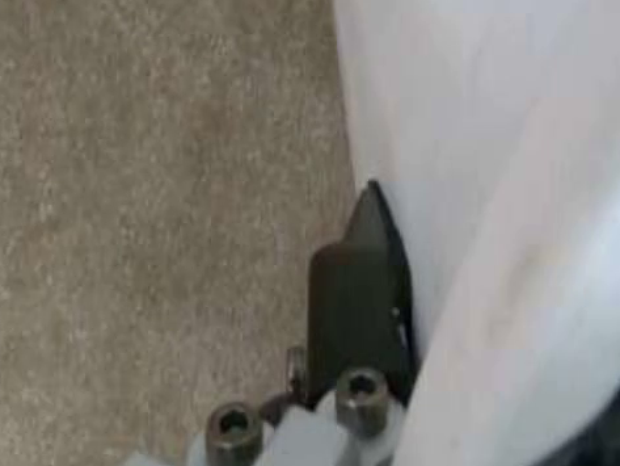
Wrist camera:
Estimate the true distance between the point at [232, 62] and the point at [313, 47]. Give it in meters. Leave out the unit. 0.048
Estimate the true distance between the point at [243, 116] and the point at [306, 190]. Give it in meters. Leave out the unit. 0.047
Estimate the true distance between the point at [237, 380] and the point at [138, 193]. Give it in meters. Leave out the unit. 0.090
